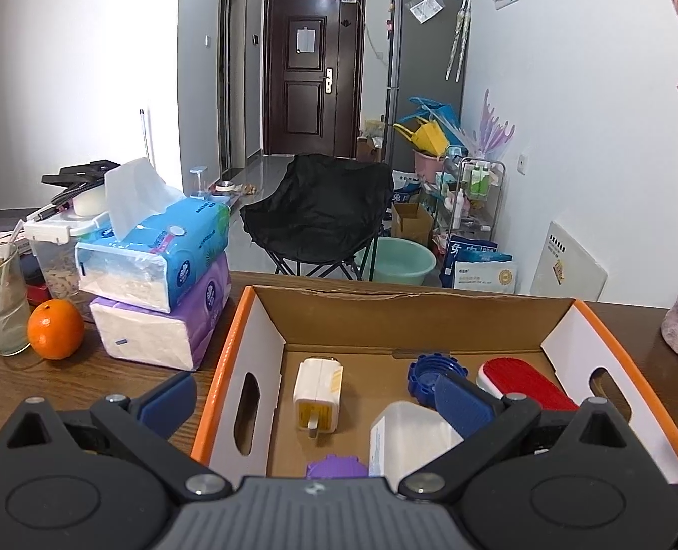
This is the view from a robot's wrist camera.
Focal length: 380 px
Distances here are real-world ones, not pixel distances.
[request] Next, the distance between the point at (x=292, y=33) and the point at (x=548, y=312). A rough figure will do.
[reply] 4.5m
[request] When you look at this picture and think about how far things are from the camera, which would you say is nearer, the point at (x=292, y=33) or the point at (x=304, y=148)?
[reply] the point at (x=292, y=33)
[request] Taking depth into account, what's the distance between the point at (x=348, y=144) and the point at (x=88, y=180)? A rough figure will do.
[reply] 4.4m
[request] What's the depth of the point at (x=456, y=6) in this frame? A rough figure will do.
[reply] 2.2m
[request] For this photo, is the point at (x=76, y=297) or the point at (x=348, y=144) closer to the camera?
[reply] the point at (x=76, y=297)
